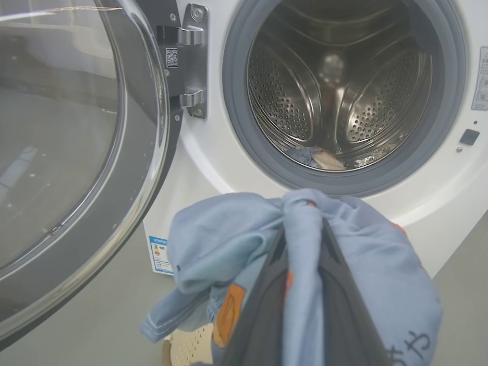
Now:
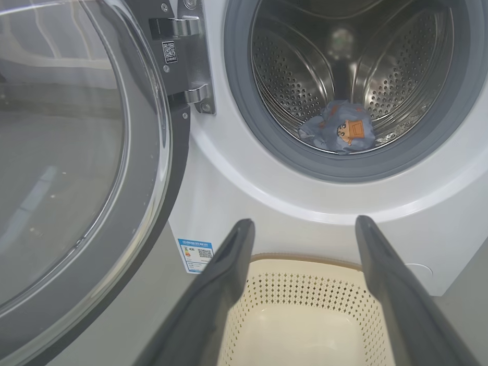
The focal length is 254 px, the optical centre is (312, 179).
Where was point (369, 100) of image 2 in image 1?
[353, 123]
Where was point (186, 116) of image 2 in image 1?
[178, 118]
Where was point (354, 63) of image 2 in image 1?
[342, 88]
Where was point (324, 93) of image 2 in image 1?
[311, 110]
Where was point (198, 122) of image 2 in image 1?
[188, 124]
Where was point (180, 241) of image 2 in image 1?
[151, 238]
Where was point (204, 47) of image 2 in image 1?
[204, 57]
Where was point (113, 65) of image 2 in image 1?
[119, 64]
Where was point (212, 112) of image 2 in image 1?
[203, 117]
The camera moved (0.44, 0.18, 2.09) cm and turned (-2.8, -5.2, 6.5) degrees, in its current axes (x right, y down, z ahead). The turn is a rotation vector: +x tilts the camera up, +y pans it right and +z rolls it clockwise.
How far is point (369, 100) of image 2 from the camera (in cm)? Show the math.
Same point in image 1: (353, 123)
Lens distortion: small
Without the rotation = (353, 123) rotated by (2.8, 5.2, -6.5) degrees = (370, 103)
Shift in y = 103 - 100 = 3 px, too small to triangulate
Depth by eye ≈ 62.4 cm
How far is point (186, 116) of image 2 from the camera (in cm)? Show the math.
Same point in image 1: (178, 118)
Lens distortion: small
Without the rotation = (178, 118) rotated by (2.8, 5.2, -6.5) degrees = (198, 122)
Shift in x = 198 - 186 = 12 px
Pixels from centre = 198 - 312 = -114 px
Depth = (focal length * move right - pixels from centre * move ahead) / shift = (254 * 0.44 - (-114) * 2.09) / 12 = (111.76 - (-238.26)) / 12 = 350.02 / 12 = 29.2 cm
